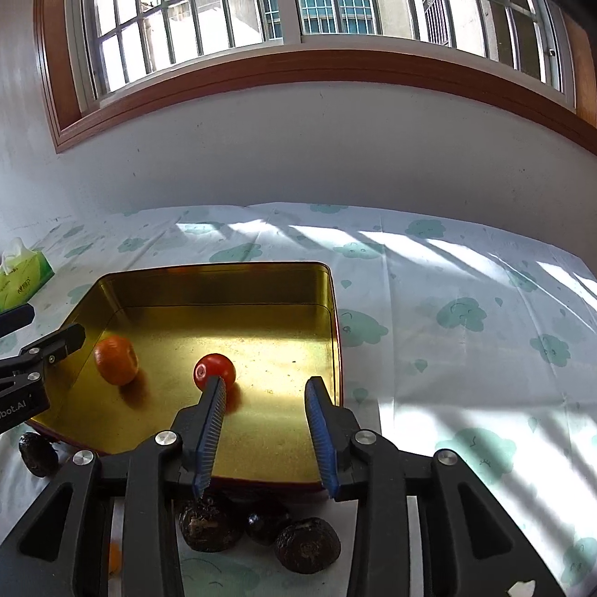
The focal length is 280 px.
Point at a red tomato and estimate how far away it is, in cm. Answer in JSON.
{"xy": [213, 363], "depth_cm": 19.4}
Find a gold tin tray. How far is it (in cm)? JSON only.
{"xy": [269, 316], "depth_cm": 26.1}
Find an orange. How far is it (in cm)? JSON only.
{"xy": [116, 359], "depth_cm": 19.6}
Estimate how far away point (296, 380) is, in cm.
20.7
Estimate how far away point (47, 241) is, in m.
0.556
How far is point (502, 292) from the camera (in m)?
0.242
